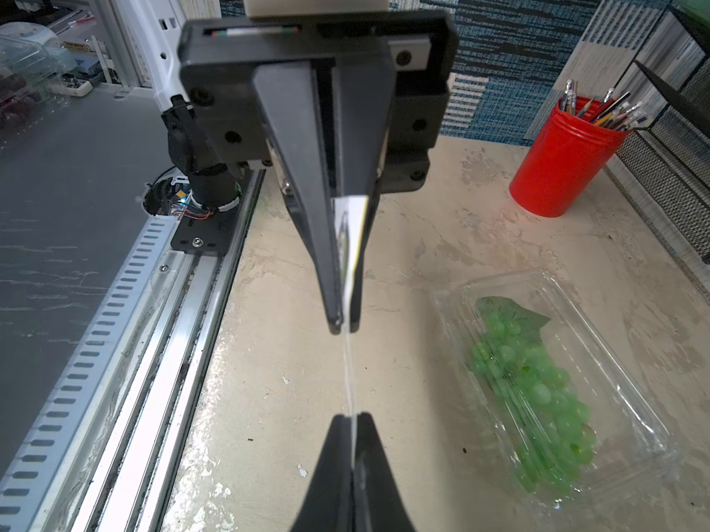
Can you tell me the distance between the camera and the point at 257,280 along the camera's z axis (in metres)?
0.398

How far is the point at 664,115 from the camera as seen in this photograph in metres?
0.585

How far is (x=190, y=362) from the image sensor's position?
0.331 m

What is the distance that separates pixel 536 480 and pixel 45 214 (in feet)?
2.152

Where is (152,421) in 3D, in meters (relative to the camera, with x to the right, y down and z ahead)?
(-0.194, 0.139, 0.292)

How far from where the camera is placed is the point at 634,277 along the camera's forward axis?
1.608 feet

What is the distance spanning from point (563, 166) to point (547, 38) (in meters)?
0.280

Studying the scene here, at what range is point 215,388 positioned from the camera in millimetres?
316

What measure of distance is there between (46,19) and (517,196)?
1.237m

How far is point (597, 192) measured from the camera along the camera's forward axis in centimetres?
62.2

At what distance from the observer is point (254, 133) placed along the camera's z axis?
0.433ft

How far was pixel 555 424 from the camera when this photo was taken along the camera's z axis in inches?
11.50

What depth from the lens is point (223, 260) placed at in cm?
41.4

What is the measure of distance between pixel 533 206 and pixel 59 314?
2.289 feet

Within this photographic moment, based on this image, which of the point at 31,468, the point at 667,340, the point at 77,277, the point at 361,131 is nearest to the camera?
the point at 361,131

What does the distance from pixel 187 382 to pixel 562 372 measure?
15.41 inches

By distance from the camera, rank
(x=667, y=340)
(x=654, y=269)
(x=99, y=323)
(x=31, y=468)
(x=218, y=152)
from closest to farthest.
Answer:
(x=218, y=152)
(x=31, y=468)
(x=99, y=323)
(x=667, y=340)
(x=654, y=269)

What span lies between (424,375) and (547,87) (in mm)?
647

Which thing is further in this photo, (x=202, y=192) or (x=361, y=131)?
(x=202, y=192)

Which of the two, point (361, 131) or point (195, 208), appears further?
point (195, 208)

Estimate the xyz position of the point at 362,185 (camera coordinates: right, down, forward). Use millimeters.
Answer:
(3, -25, 101)

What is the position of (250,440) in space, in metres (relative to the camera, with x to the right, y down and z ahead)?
(-0.101, 0.156, 0.294)

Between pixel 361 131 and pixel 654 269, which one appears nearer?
pixel 361 131
